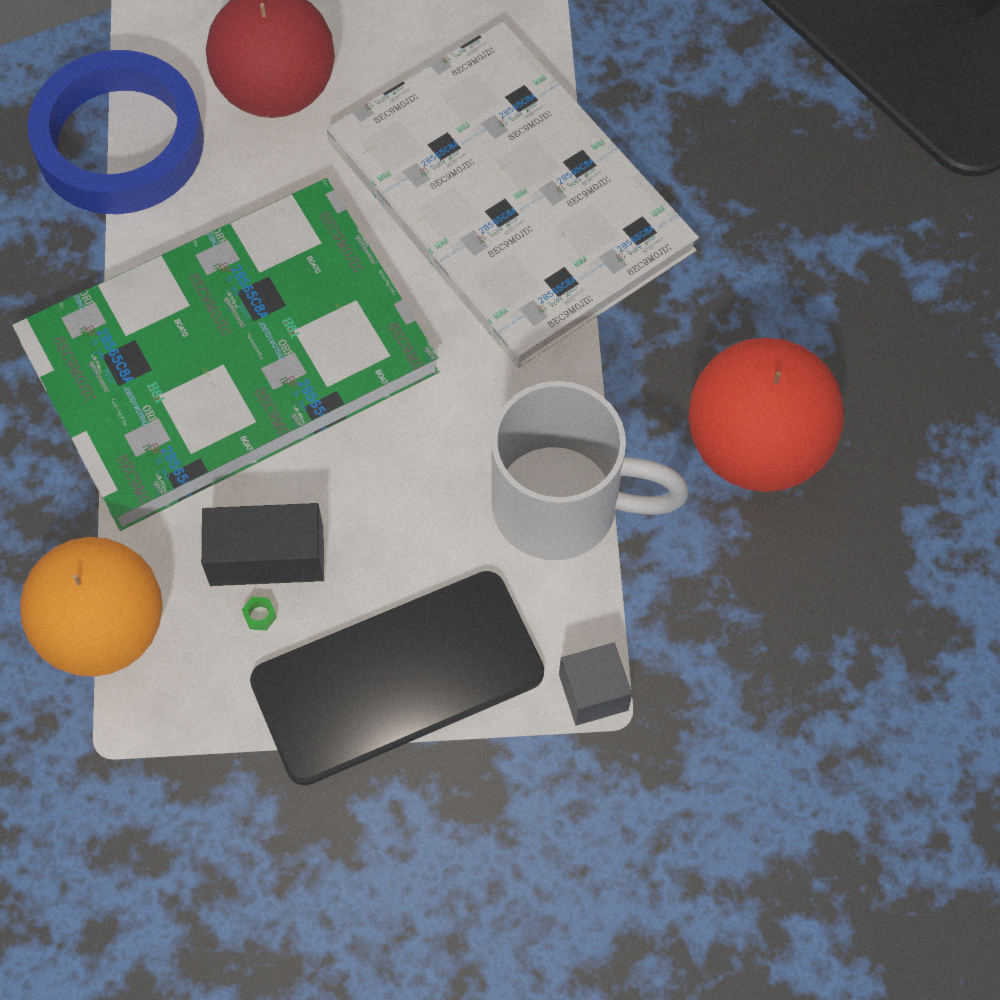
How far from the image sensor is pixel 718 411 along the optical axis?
101.3 centimetres

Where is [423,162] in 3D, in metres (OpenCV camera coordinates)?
(-0.045, -0.201, 1.134)

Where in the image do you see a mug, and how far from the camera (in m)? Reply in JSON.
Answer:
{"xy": [567, 461], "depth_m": 1.069}

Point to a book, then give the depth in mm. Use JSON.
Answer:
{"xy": [511, 192], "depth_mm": 1126}

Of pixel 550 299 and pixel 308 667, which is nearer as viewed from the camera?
pixel 308 667

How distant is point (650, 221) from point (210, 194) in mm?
263

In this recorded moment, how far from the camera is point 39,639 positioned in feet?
3.20

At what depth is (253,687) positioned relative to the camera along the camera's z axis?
101.1 cm

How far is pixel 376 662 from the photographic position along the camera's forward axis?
1.02 metres

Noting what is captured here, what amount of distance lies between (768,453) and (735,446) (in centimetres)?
1.8

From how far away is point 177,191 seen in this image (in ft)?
3.75

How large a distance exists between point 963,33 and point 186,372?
522 mm

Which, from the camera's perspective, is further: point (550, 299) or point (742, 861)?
point (550, 299)

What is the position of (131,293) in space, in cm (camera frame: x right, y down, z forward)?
(-21.1, -11.8, 109.3)

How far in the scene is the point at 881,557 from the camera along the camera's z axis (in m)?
1.05

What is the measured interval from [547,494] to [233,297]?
0.702ft

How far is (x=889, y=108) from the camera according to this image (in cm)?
115.9

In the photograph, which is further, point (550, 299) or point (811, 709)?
point (550, 299)

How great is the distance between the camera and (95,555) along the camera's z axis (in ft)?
3.22
